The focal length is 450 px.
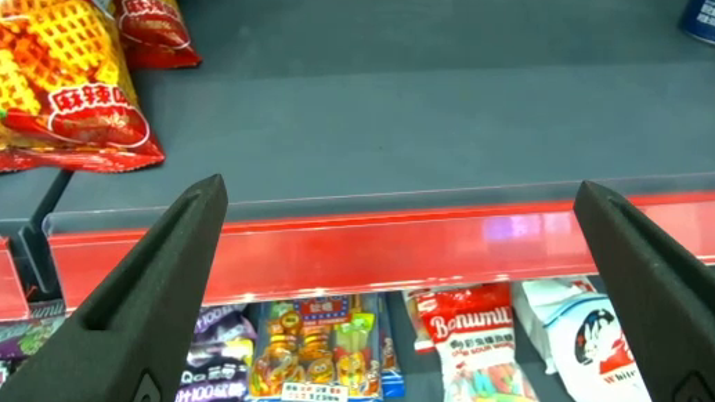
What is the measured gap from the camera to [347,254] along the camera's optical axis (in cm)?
24.3

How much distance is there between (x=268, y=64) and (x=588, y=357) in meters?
0.485

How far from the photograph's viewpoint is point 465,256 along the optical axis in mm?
253

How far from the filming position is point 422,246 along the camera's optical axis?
0.246 m

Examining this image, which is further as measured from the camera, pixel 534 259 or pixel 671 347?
pixel 534 259

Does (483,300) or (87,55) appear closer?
(87,55)

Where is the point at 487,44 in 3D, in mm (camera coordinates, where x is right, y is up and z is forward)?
(114, 136, 388)

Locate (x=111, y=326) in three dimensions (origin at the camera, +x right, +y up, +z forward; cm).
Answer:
(-4.3, -2.2, 7.8)

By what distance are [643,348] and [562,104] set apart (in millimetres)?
256

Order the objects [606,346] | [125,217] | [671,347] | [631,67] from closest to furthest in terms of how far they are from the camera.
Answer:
[671,347], [125,217], [631,67], [606,346]

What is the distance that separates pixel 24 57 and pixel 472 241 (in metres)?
0.286

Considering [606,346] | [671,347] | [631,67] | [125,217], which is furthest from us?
[606,346]

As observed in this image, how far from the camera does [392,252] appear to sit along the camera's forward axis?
0.242 metres

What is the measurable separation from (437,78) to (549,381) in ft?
1.403

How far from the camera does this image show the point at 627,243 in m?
0.101

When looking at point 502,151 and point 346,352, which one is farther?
point 346,352

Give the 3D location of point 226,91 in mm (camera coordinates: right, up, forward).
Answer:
(-106, 88, 364)

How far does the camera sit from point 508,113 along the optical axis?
0.310 m

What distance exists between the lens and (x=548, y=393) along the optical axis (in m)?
0.547

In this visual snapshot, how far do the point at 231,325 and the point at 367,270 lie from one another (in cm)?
41.5

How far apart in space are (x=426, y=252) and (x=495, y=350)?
375 millimetres

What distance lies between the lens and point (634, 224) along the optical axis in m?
0.107

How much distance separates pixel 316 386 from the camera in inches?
21.32
